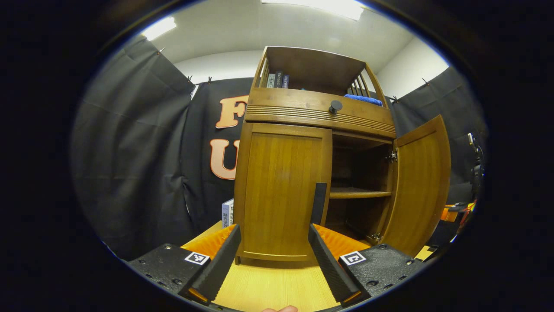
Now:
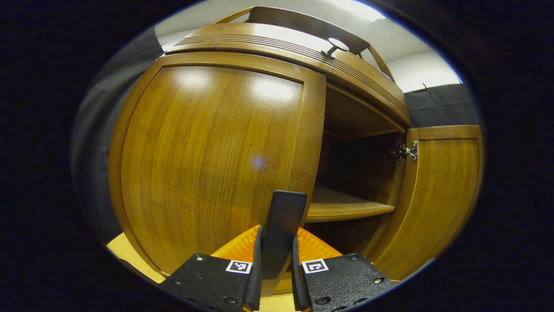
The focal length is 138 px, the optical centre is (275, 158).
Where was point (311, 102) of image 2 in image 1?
[325, 148]
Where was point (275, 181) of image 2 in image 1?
[315, 180]
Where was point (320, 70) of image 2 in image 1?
[328, 127]
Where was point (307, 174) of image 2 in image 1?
[327, 177]
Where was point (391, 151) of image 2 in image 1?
[385, 157]
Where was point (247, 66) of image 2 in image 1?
[297, 134]
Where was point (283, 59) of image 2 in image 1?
[310, 125]
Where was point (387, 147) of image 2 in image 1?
[383, 154]
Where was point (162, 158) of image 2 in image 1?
[271, 177]
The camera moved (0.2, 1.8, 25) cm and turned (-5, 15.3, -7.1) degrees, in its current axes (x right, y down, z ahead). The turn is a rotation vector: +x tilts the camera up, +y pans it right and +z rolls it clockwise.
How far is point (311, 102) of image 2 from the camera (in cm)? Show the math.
Match in image 1: (325, 148)
Lens distortion: too large to triangulate
Depth: about 15.0 cm
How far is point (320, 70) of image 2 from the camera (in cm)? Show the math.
Match in image 1: (328, 127)
Lens distortion: too large to triangulate
Depth: about 15.6 cm
